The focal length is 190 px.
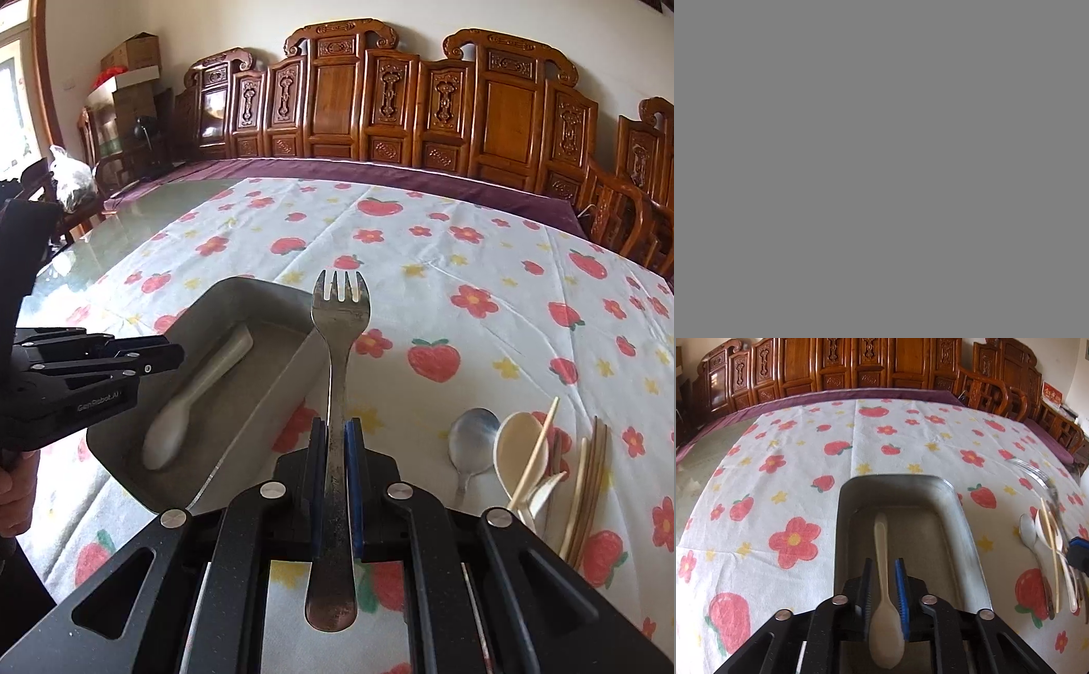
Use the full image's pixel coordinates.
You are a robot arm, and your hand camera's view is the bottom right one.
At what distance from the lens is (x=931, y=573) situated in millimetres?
187

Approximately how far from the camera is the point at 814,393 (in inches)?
36.96

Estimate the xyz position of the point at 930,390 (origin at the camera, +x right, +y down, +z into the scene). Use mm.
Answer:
(305, -755, 1022)

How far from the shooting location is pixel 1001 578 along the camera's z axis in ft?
0.594

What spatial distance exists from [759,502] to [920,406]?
1.639ft

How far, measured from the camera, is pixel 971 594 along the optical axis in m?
0.146

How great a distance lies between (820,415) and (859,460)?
0.247 m

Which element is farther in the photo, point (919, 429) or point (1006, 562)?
point (919, 429)

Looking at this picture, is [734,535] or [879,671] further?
[734,535]

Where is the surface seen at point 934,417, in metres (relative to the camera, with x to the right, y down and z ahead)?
(0.140, -0.241, 0.453)

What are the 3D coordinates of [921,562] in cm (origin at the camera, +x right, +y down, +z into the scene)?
(4.3, 6.1, 19.5)

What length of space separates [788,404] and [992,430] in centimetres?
99.1

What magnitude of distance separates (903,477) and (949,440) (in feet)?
0.763

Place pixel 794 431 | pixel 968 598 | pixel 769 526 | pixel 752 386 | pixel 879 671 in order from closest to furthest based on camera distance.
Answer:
pixel 879 671 → pixel 968 598 → pixel 769 526 → pixel 794 431 → pixel 752 386

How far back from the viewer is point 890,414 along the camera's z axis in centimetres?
44.6

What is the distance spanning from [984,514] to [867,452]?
221mm

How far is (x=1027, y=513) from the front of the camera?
252 mm

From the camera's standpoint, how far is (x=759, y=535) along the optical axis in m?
0.207

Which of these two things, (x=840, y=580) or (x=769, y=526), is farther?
(x=769, y=526)

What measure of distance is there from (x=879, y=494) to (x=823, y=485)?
0.098 m

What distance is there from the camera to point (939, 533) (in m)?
0.219

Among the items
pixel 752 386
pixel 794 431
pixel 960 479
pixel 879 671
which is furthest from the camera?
pixel 752 386

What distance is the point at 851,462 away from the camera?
0.994ft
